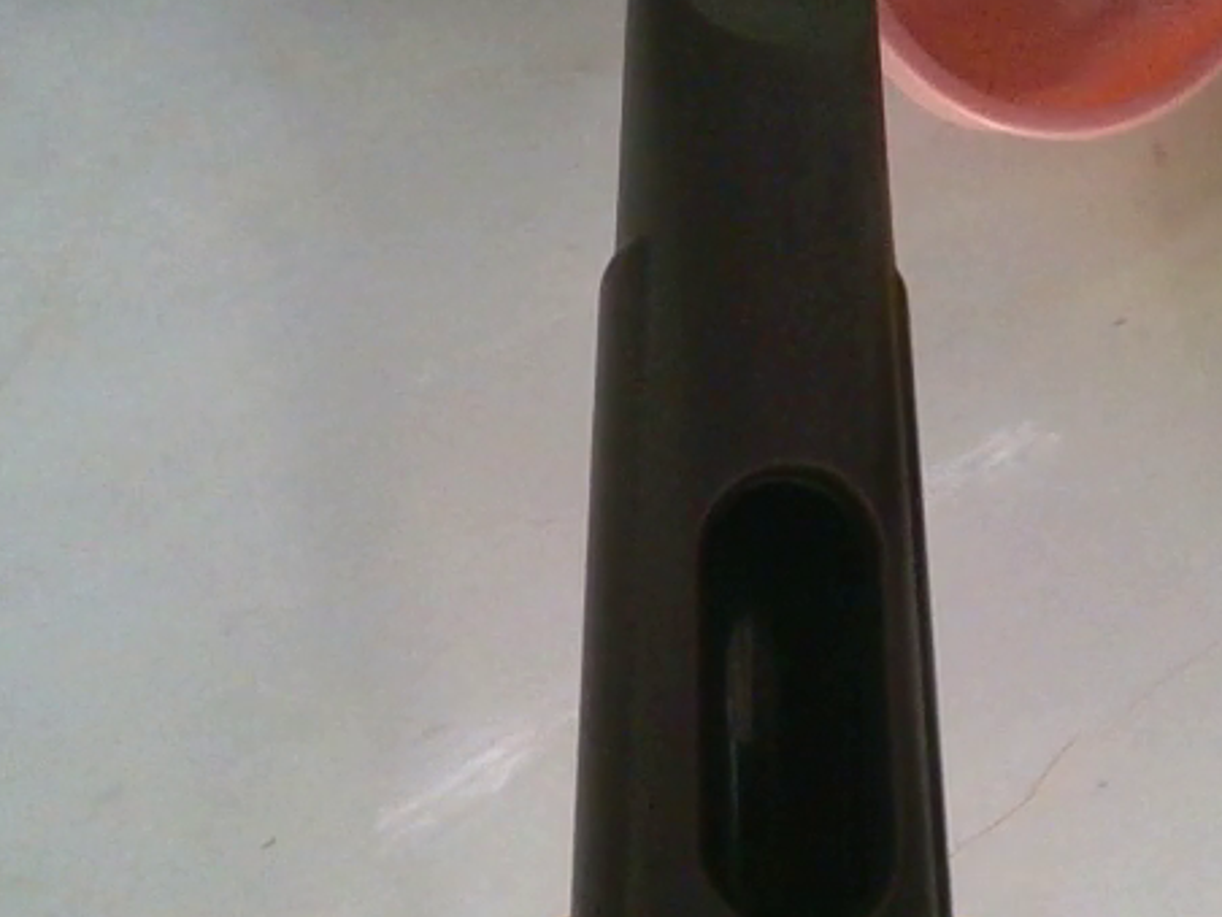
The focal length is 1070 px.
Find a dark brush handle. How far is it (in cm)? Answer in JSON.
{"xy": [752, 474], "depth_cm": 7.0}
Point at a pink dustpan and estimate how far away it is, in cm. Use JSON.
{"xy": [1104, 44], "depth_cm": 16.2}
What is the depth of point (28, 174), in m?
0.150
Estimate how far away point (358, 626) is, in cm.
18.5
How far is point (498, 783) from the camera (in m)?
0.202
